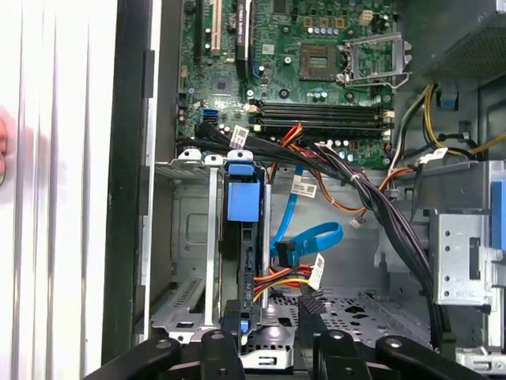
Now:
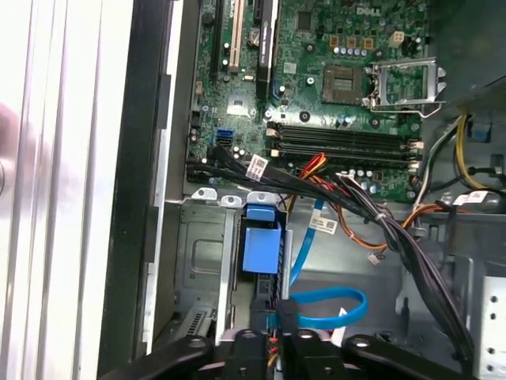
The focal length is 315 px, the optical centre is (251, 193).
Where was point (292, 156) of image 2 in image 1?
[274, 130]
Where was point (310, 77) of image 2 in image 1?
[287, 56]
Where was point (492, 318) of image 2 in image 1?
[447, 250]
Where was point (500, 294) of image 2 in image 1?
[452, 229]
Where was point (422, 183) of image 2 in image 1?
[396, 150]
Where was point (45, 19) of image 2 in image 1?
[35, 14]
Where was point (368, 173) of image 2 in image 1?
[345, 143]
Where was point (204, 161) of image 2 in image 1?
[192, 138]
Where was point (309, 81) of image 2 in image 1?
[286, 60]
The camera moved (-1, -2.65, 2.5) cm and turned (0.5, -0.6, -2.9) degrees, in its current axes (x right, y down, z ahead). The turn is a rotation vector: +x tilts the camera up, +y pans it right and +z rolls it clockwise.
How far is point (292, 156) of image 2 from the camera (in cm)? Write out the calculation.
In image 1: (274, 130)
Lens distortion: small
Without the rotation = (274, 130) rotated by (-0.5, 0.6, 2.9) degrees = (280, 134)
Parallax in y = 134 − 156 = -22 px
Pixels from centre = 134 − 193 = -59 px
Depth = (focal length × move down − pixels from centre × move ahead) ÷ parallax = (315 × (-2.65) − (-59) × 2.5) ÷ (-22) = (-834.75 − (-147.5)) ÷ (-22) = -687.25 ÷ (-22) = 31.2 cm
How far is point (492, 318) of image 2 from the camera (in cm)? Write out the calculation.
In image 1: (447, 250)
Lens distortion: small
Without the rotation = (447, 250) rotated by (-0.5, 0.6, 2.9) degrees = (449, 263)
Parallax in y = 263 − 318 = -55 px
Pixels from centre = 263 − 193 = 70 px
Depth = (focal length × move down − pixels from centre × move ahead) ÷ parallax = (315 × (-2.65) − 70 × 2.5) ÷ (-55) = (-834.75 − 175) ÷ (-55) = -1009.75 ÷ (-55) = 18.4 cm
